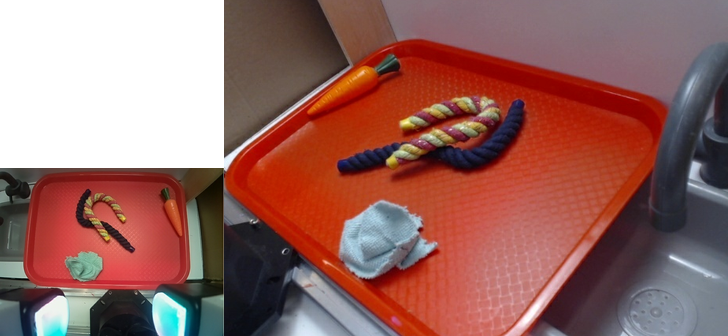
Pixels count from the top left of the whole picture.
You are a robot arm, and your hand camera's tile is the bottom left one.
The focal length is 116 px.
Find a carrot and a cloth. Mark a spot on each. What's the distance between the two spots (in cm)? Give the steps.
Carrot: pixel (173, 211), depth ~ 26.9 cm
Cloth: pixel (84, 265), depth ~ 26.9 cm
Offset in the image plane ~ 25.1 cm
Depth offset = 26.9 - 26.9 = 0.0 cm
Distance = sqrt(offset in the image plane**2 + depth offset**2) = sqrt(25.1**2 + 0.0**2) = 25.1 cm
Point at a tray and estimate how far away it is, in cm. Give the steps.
Position in the image: (157, 262)
Edges: (26, 229), (188, 231)
Size in the image = sqrt((188 - 26)**2 + (231 - 229)**2) = 162 px
Real size ~ 39.9 cm
Depth = focal length * real size / size in the image = 116 * 39.9 / 162 = 28.6 cm
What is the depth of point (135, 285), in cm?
26.0
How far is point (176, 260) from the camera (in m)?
0.276
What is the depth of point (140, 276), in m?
0.275
